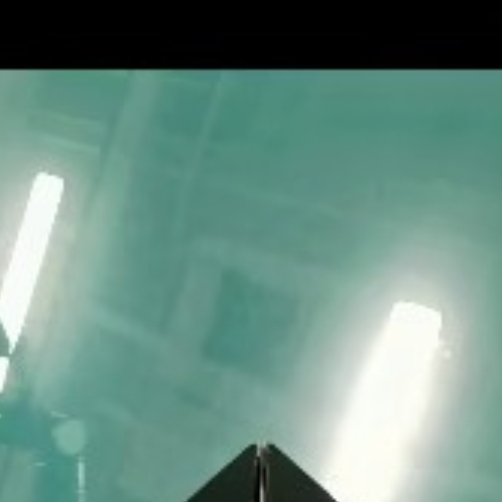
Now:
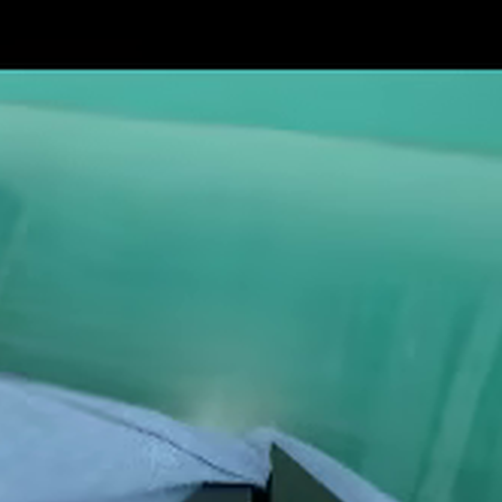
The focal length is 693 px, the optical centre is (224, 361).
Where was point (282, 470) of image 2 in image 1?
on the gripper
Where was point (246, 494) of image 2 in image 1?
on the gripper
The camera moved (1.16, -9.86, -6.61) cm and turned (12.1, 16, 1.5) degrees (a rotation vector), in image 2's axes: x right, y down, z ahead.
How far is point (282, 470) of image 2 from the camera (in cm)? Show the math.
In image 1: it moves with the camera, so can't triangulate
Depth by eye: about 14.7 cm
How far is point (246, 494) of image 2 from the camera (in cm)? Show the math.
In image 1: it moves with the camera, so can't triangulate
Depth by eye: about 13.7 cm
